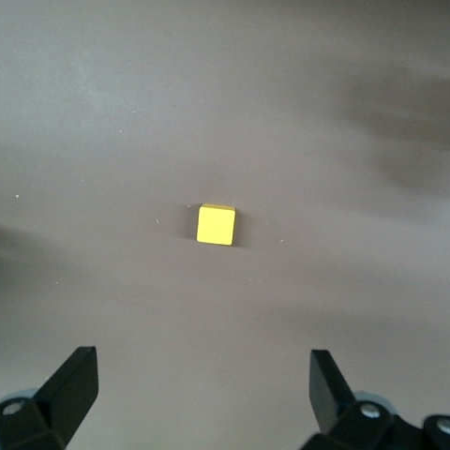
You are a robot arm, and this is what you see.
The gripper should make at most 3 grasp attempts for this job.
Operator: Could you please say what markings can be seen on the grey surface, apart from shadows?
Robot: The grey surface has a few tiny pale specks scattered across it.
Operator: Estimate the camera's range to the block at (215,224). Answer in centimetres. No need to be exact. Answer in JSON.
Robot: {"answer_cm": 51}
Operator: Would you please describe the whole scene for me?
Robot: A small yellow block sits near the middle of a plain grey surface, with soft shadows around it. Two black gripper fingers reach in from the bottom left and bottom right corners. Nothing else is resting on the surface apart from a few tiny pale specks.
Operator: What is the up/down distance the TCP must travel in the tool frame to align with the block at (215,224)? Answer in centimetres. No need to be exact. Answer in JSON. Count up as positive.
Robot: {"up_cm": 2}
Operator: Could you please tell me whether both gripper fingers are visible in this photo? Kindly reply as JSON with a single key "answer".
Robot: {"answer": "yes"}
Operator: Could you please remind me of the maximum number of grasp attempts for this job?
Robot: The maximum is 3 grasp attempts.
